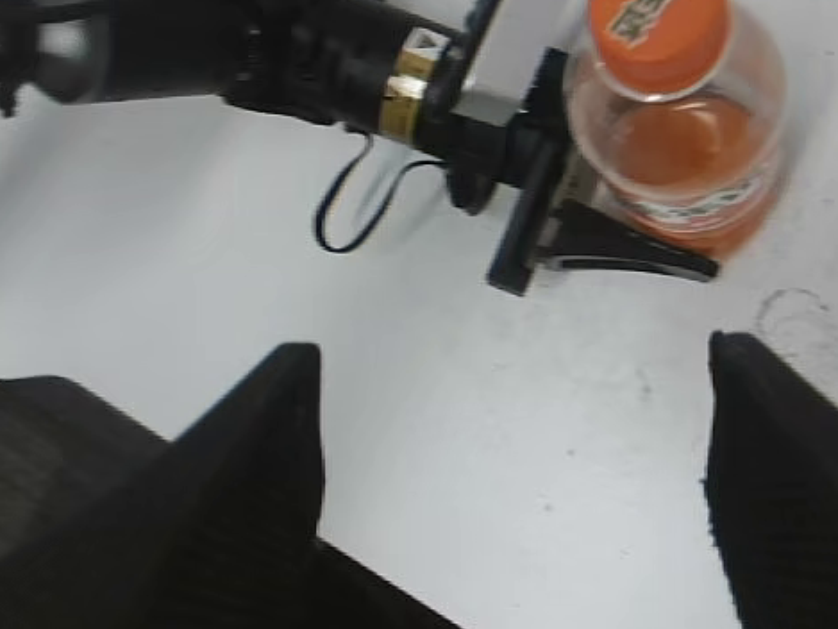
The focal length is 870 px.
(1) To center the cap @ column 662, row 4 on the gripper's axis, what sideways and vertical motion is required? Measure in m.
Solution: right 0.031 metres, then up 0.040 metres
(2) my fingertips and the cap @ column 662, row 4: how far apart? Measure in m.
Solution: approx 0.095 metres
